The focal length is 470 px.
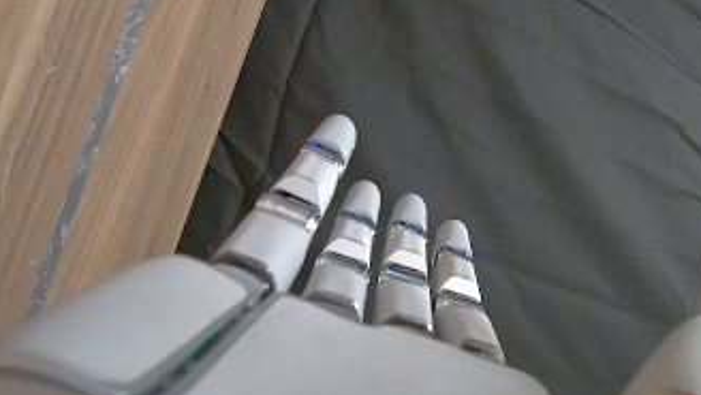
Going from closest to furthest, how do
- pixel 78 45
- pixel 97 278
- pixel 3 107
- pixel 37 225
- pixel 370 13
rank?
pixel 3 107 < pixel 78 45 < pixel 37 225 < pixel 97 278 < pixel 370 13

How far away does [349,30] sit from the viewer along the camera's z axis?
2.074 ft

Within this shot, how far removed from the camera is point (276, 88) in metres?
0.63

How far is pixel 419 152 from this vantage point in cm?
64.3

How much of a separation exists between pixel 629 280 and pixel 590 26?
36.4 cm

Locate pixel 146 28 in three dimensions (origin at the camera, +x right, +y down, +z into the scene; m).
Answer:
(-0.133, -0.107, 0.376)

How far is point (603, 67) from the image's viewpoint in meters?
0.65

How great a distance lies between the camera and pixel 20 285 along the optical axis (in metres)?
0.34

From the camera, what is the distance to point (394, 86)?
638 mm

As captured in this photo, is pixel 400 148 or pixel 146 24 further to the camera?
pixel 400 148

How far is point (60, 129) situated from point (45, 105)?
0.87 inches

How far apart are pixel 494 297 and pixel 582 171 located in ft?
0.72

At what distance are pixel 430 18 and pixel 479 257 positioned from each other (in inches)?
12.23

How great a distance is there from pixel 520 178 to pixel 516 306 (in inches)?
6.85

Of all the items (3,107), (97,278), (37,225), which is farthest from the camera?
(97,278)

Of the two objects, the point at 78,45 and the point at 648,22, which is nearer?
the point at 78,45

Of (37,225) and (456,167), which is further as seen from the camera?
(456,167)

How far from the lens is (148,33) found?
0.38 m

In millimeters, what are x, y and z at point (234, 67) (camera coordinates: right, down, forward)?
(-121, -134, 585)

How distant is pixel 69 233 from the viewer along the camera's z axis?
0.38 metres

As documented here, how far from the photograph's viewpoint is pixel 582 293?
65.7cm

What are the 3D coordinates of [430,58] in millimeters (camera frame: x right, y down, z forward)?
(112, -173, 637)

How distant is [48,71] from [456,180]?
46.3 centimetres
